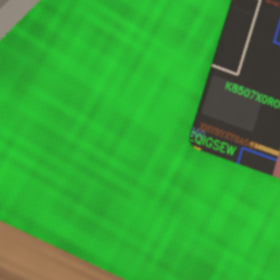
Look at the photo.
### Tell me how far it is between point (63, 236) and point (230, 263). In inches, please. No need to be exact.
Just about 2 in.

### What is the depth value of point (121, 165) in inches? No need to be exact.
I'd estimate 8 in.

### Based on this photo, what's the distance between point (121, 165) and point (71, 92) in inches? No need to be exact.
Roughly 1 in in a straight line.

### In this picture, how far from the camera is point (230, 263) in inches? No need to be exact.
Estimated at 8 in.

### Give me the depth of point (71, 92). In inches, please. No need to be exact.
8 in, roughly.

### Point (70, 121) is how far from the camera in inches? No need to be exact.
Point (70, 121) sits about 8 in away.

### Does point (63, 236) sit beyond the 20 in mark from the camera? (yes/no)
No

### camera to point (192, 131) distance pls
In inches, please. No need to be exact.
It's roughly 8 in from the lens.

